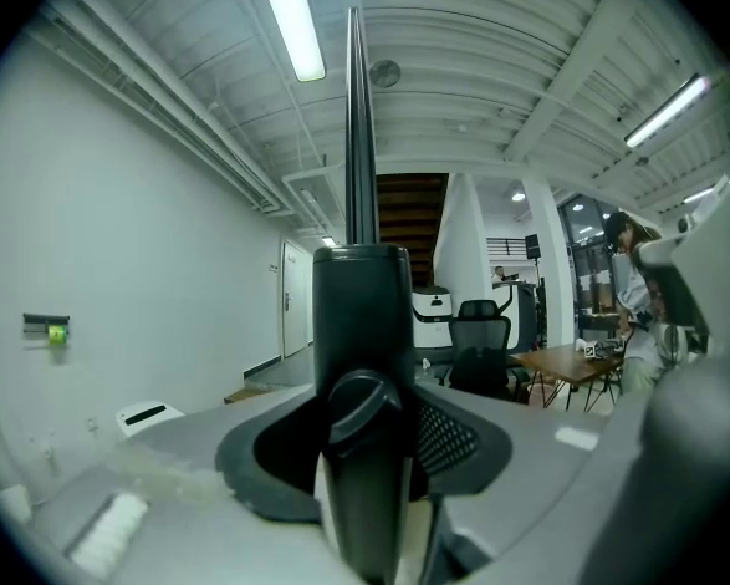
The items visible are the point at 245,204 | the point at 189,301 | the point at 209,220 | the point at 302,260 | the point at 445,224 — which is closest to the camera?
the point at 189,301

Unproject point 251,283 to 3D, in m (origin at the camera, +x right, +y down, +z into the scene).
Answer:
(-1.449, -0.113, 2.172)

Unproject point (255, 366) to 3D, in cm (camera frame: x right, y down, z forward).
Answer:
(-139.5, 96.6, 211.6)

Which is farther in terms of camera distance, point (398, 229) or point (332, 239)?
point (332, 239)

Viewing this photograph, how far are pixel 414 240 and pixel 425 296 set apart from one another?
1.02 metres

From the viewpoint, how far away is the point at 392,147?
67.74 inches

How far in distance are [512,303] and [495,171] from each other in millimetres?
1528

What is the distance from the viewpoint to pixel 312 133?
58.63 inches

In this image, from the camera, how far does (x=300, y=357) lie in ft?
9.74

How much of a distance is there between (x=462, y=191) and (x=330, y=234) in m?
2.44

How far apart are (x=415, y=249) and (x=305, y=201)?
6.191 feet

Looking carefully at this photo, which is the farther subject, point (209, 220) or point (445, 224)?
point (445, 224)

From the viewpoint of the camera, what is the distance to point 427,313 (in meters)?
2.40

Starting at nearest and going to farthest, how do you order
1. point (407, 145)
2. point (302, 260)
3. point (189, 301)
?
point (189, 301)
point (407, 145)
point (302, 260)

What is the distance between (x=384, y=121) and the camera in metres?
1.38

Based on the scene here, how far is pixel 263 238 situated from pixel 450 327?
258.8cm

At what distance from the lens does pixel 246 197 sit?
6.540ft

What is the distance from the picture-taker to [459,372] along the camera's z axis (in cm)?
140.0

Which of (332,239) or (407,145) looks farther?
(332,239)

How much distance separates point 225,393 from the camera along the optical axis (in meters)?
1.56

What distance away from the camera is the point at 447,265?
2.67m

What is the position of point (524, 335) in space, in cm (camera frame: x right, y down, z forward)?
(185.7, 51.0, 181.5)

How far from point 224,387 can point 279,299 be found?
5.026 feet
